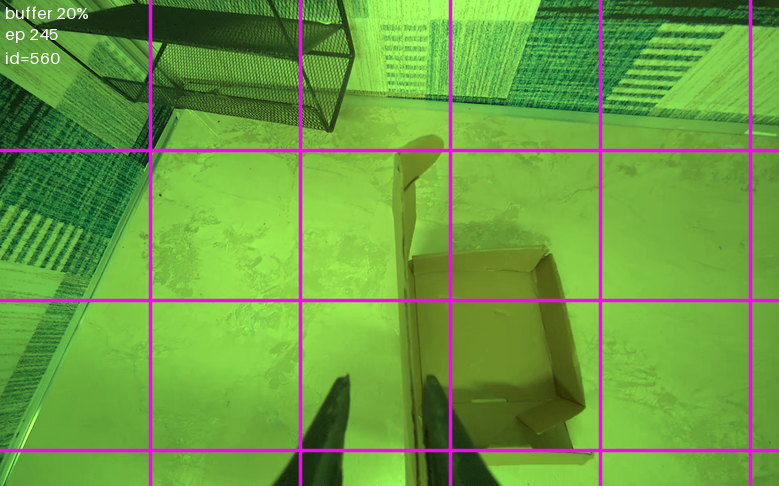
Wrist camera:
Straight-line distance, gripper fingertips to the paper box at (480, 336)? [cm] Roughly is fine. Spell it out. Twenty-seven centimetres.
